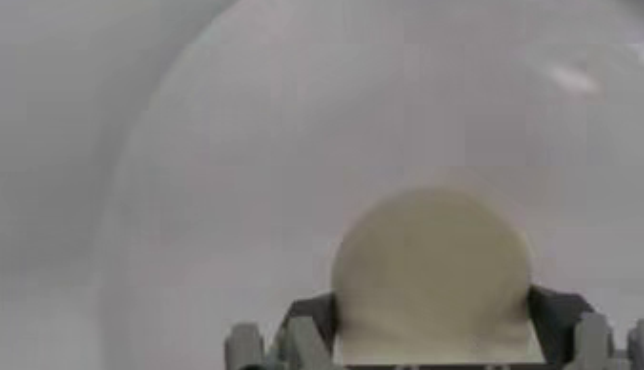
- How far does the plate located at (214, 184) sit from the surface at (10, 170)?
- 83 millimeters
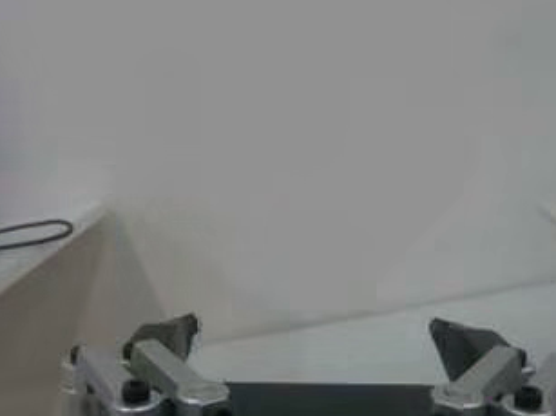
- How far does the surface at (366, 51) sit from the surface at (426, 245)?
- 228 millimeters
